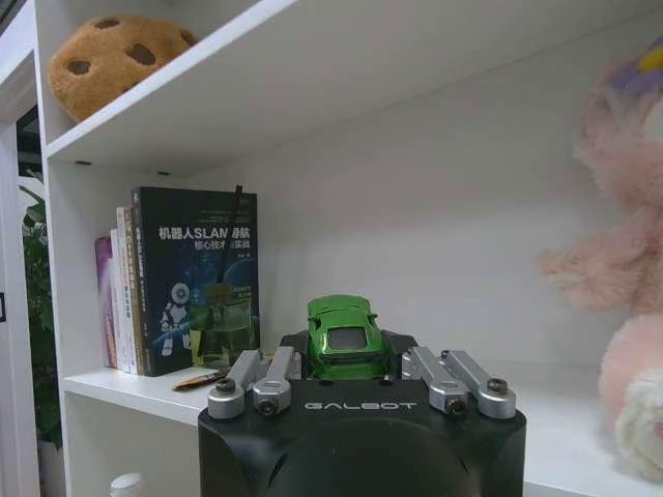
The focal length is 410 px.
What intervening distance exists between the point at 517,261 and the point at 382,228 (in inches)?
6.79

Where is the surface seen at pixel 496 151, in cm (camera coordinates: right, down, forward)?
(18.9, -11.1, 45.1)

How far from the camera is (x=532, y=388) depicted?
35.8 cm

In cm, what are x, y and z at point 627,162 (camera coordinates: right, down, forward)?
(22.3, -6.6, 29.9)

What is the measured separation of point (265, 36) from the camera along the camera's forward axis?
1.114ft

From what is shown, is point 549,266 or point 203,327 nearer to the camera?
point 549,266

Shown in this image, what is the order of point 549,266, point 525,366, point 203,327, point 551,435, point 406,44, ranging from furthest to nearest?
1. point 203,327
2. point 525,366
3. point 406,44
4. point 549,266
5. point 551,435

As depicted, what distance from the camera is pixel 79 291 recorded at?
0.629 metres

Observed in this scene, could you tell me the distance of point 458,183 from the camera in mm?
478

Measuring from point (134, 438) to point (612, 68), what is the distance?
31.61 inches

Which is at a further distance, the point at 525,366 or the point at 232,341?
the point at 232,341

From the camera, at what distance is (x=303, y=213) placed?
2.053 ft

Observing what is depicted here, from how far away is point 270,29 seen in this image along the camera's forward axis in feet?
1.083

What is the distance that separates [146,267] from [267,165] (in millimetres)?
250

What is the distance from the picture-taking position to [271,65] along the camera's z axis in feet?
1.280

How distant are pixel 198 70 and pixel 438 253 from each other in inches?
13.09

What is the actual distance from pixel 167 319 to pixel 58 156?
0.999 feet

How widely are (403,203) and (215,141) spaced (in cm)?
29.3

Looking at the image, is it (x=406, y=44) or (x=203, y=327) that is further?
(x=203, y=327)

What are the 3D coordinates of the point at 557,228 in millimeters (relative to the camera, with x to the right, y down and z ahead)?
(238, -23, 417)

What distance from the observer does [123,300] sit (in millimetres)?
589

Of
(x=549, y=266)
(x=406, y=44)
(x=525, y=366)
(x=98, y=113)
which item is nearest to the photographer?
(x=549, y=266)

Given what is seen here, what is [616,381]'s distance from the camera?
0.736 feet
